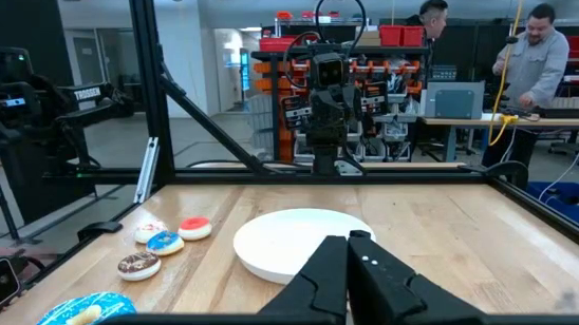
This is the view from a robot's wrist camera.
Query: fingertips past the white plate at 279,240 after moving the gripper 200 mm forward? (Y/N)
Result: N
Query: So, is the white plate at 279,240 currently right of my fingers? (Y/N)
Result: N
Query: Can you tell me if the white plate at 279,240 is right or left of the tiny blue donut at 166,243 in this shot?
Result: Right
